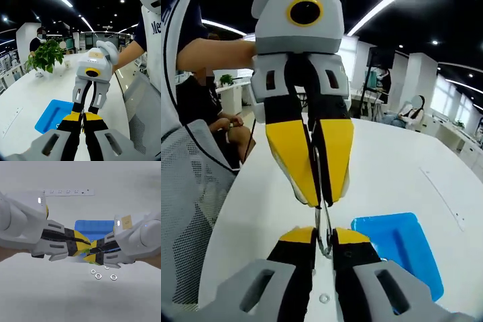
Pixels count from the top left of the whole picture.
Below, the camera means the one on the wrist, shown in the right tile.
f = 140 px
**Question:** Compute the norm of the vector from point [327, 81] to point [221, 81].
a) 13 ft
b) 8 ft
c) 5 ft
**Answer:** a) 13 ft

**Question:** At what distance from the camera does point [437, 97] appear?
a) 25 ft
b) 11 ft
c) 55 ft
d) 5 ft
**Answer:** b) 11 ft

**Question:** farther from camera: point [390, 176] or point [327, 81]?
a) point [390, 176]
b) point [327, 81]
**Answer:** a) point [390, 176]

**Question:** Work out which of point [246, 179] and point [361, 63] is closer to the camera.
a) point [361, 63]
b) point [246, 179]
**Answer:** b) point [246, 179]

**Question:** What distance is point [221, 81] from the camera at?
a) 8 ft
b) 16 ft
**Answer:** a) 8 ft

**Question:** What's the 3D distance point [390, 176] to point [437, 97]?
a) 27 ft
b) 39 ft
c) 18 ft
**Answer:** c) 18 ft

